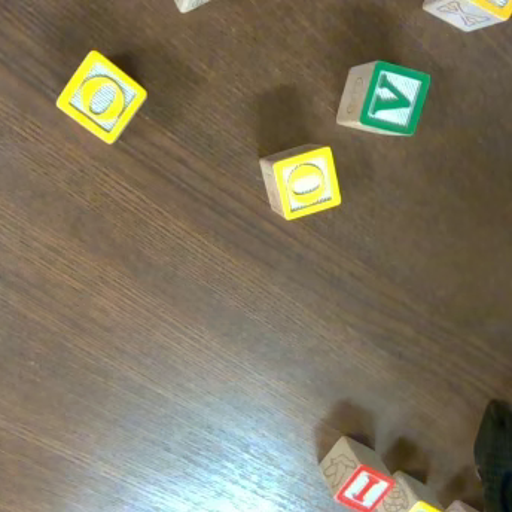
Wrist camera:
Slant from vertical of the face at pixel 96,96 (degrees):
88
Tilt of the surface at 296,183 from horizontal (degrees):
0
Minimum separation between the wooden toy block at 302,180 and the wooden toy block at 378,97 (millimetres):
15
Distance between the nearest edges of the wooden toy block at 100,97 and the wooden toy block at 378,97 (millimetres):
99
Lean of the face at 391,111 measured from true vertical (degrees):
90
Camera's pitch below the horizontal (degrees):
71
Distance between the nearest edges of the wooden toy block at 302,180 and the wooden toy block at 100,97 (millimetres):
64
